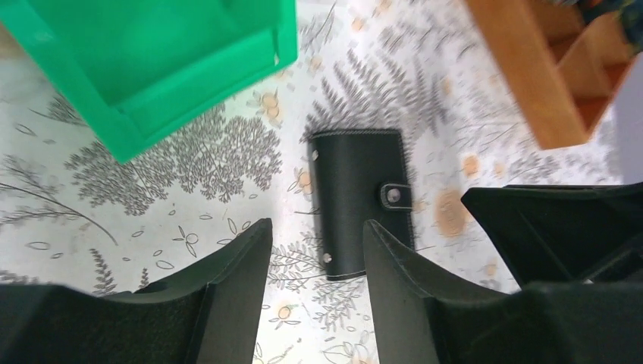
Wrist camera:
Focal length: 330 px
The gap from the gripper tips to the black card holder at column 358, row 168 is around 97mm.
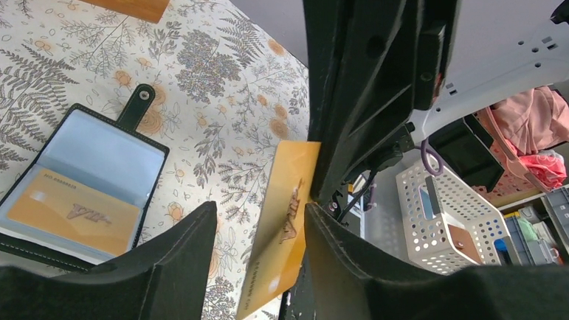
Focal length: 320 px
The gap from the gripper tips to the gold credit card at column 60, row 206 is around 189mm.
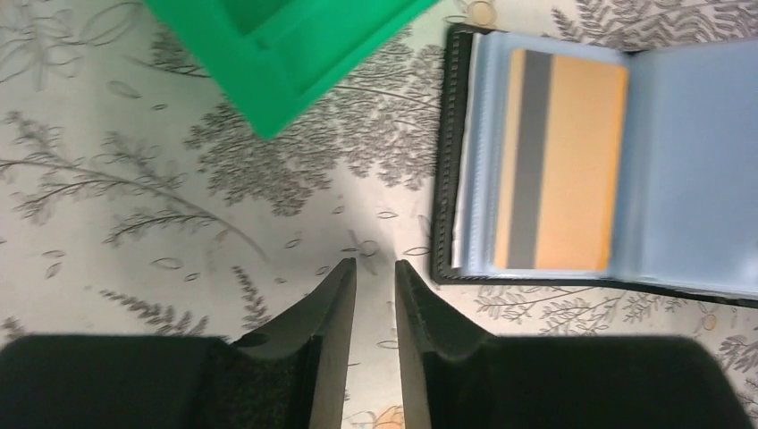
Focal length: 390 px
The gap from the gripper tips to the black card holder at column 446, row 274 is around 30mm.
